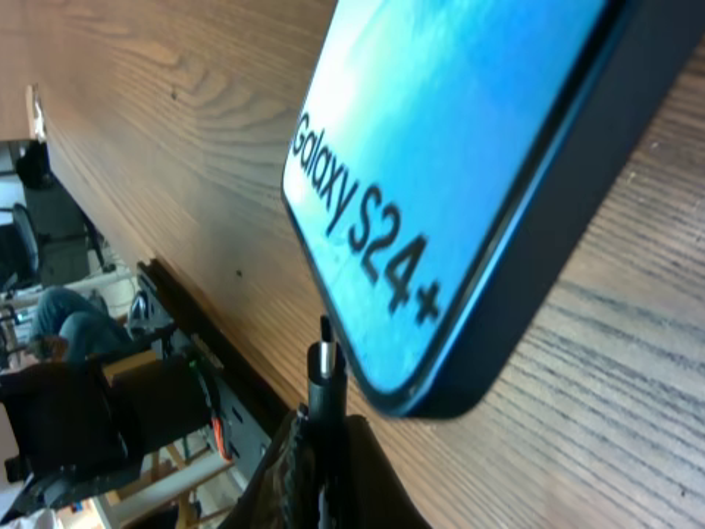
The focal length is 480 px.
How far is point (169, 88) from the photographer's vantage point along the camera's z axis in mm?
356

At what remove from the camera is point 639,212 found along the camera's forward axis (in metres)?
0.148

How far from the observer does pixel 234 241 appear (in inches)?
13.27

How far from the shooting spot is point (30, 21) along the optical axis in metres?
0.597

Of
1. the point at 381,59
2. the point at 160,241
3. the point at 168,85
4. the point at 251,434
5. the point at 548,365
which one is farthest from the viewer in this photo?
the point at 160,241

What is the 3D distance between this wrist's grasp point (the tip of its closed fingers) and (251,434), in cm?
26.1

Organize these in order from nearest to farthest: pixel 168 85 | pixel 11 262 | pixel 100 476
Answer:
pixel 100 476 < pixel 168 85 < pixel 11 262

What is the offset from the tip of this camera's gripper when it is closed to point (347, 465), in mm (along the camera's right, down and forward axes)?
(2, -2, -19)

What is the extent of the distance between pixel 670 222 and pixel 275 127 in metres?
0.200

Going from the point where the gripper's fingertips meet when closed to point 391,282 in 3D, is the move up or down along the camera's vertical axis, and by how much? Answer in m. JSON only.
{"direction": "up", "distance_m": 0.032}

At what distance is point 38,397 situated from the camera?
27.6 centimetres

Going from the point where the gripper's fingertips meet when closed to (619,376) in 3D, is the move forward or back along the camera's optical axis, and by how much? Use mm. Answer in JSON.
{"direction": "forward", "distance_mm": 70}

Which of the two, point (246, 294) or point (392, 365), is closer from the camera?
point (392, 365)

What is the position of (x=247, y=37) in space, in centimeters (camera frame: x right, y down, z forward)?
(-6.0, -13.0, 27.0)

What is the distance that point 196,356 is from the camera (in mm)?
363

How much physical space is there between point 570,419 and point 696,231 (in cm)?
8.2

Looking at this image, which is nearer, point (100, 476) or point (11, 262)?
point (100, 476)

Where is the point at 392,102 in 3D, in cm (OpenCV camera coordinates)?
(0.5, -2.1, 6.1)

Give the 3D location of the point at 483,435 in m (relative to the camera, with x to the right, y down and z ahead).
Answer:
(0.059, 0.076, 0.214)

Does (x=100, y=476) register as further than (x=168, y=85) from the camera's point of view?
No

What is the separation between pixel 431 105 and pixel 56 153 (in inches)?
29.49

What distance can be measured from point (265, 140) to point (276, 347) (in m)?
0.139

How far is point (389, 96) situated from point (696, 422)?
0.153m

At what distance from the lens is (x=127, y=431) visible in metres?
0.308

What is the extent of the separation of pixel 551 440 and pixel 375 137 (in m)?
0.170

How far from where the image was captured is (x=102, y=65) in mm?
447

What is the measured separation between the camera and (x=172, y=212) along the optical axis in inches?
15.87
